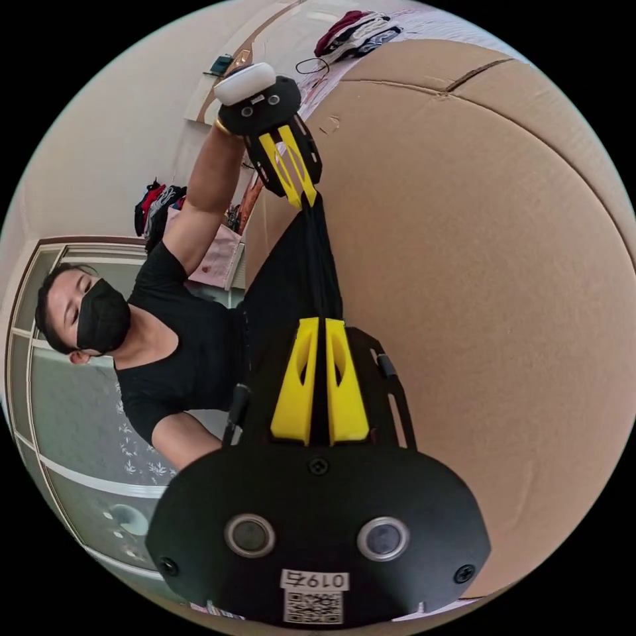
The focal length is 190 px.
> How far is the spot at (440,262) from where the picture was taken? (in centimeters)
17.0 cm.
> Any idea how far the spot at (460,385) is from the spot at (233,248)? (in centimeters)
~230.9 cm
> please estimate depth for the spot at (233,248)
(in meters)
Maybe 1.945 m.
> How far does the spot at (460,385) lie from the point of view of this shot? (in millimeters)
It's about 144 mm away.
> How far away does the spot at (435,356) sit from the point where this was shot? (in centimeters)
Somewhere near 17.2 cm.
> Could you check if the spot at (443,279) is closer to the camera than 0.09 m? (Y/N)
N
